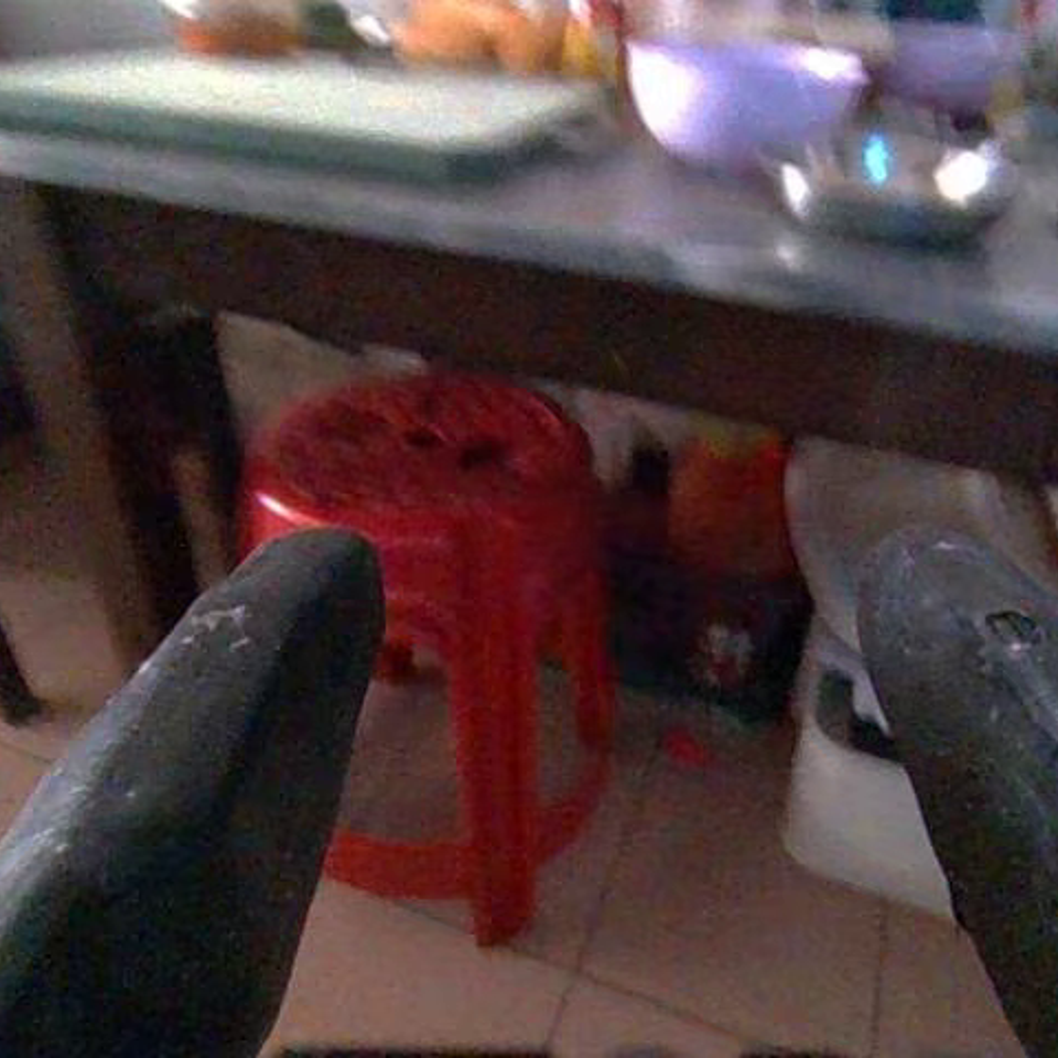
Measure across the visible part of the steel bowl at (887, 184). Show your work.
Physical size ≈ 12.6 cm
Opposite edges: (769, 170), (1012, 199)
Apparent size = √((1012 − 769)² + (199 − 170)²) = 245 px
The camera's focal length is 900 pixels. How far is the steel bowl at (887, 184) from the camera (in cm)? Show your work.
Depth = focal length × physical size / apparent size = 900 × 12.6 / 245 = 46.3 cm
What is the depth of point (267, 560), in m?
0.088
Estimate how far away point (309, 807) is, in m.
0.076
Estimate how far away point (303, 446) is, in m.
0.739
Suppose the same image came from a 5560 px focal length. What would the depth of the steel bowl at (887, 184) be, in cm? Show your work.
Depth = focal length × physical size / apparent size = 5560 × 12.6 / 245 = 285.9 cm
